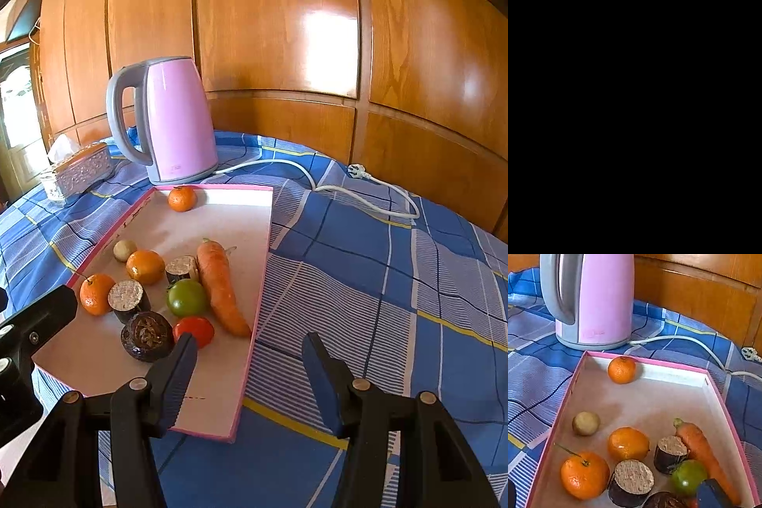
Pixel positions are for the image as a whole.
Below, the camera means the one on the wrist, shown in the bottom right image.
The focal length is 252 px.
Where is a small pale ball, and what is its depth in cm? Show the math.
Location: (585, 422)
Opposite edges: (571, 424), (600, 424)
Span in the image = 600 − 571 = 29 px
Real span ≈ 2.9 cm
Distance from the camera = focal length × real span / span in the image = 252 × 2.9 / 29 = 25.2 cm
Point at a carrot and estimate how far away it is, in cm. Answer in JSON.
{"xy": [702, 452], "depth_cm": 22.2}
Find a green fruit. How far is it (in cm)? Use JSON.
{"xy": [687, 477], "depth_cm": 19.7}
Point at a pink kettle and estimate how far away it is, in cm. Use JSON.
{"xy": [594, 278], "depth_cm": 34.3}
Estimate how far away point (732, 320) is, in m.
0.485
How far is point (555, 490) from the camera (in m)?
0.200
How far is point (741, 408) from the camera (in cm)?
33.7
